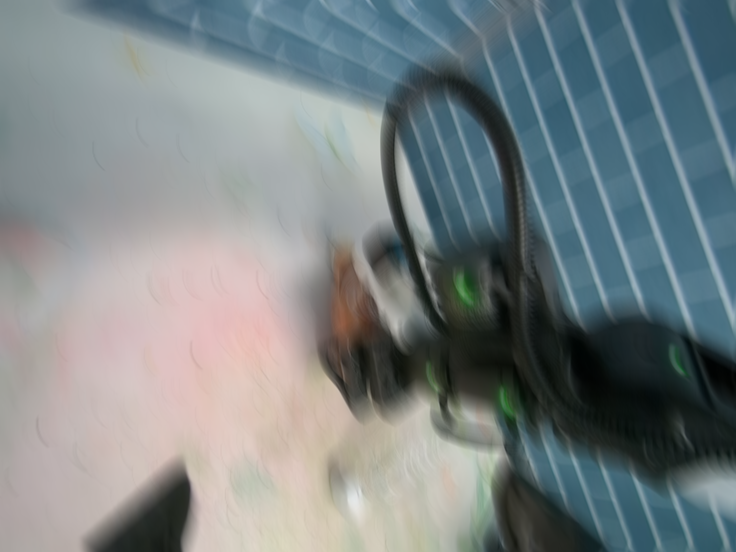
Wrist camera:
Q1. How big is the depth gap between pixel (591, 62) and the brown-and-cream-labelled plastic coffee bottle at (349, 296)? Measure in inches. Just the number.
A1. 7.4

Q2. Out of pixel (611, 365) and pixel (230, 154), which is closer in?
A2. pixel (611, 365)

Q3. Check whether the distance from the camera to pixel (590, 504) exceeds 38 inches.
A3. no

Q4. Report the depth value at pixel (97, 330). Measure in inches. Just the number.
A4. 8.4

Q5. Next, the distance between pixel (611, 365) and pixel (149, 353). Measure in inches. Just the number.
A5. 12.2

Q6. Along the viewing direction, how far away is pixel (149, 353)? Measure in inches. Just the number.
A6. 9.1

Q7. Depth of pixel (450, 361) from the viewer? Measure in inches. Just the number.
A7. 8.6

